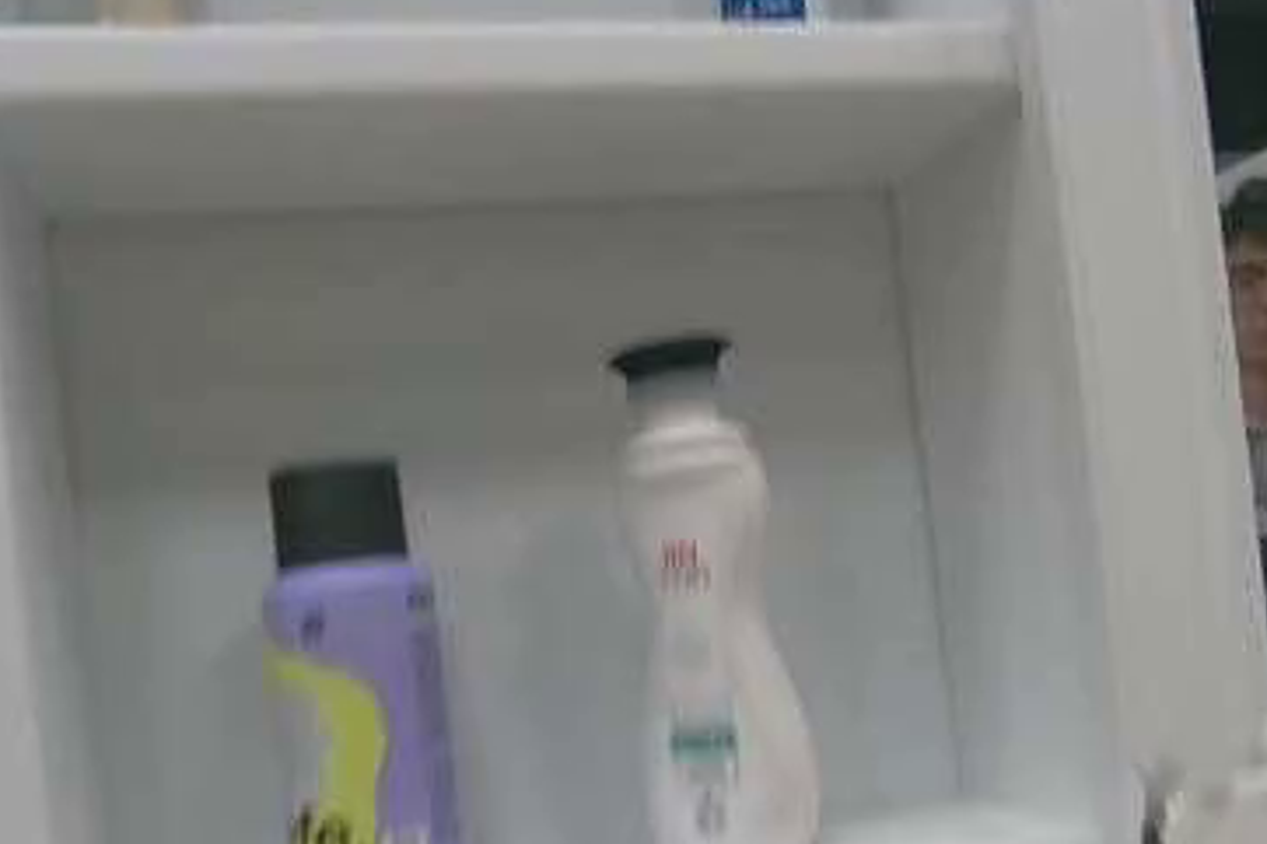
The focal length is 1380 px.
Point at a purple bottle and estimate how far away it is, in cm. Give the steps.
Position in the image: (348, 600)
Edges: (295, 703), (442, 691)
Span in the image = √((442 - 295)² + (703 - 691)²) = 147 px
Actual span ≈ 3.7 cm
Depth = focal length × actual span / span in the image = 1380 × 3.7 / 147 = 34.7 cm
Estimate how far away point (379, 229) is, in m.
0.424
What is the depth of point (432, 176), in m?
0.399
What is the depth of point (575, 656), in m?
0.434
